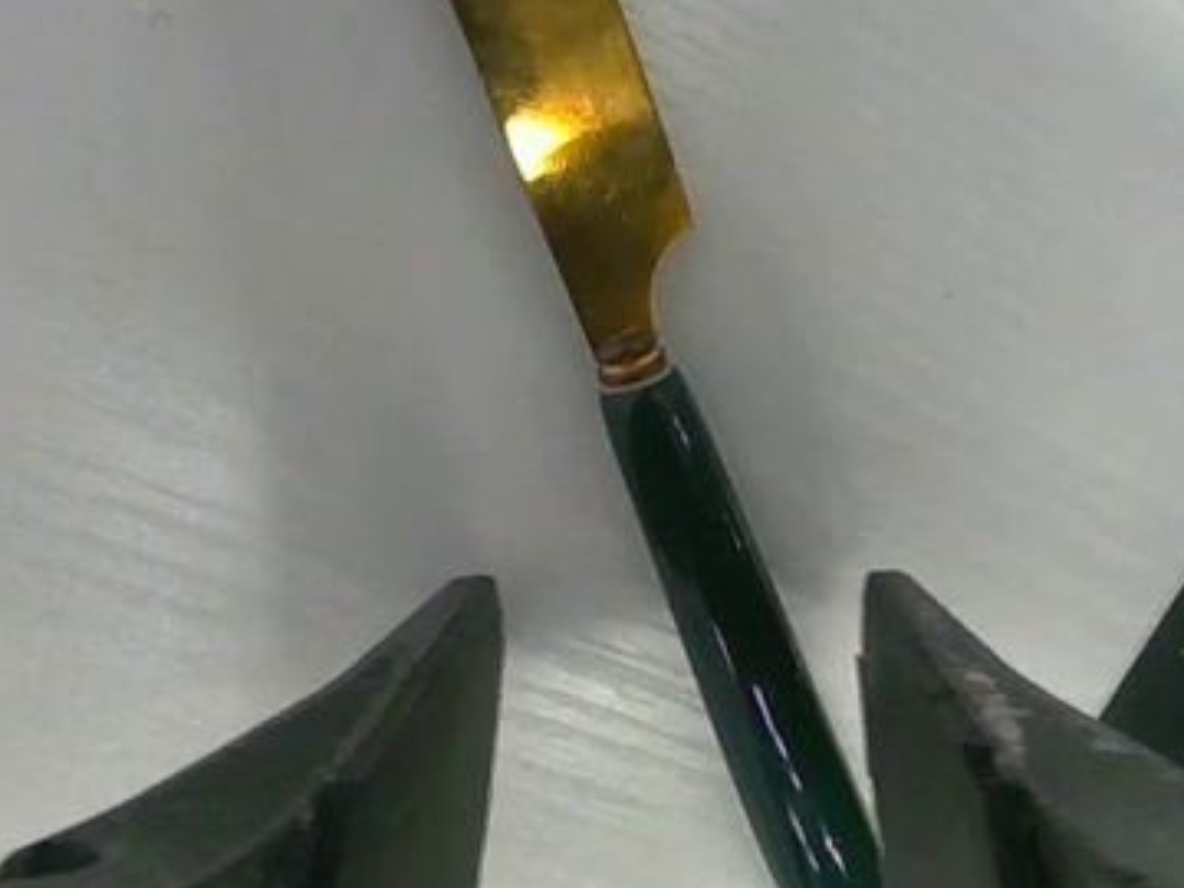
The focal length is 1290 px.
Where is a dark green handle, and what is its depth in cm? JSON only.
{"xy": [781, 751], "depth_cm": 15.1}
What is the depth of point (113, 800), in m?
0.147
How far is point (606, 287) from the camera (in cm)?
13.4
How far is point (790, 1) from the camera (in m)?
0.132
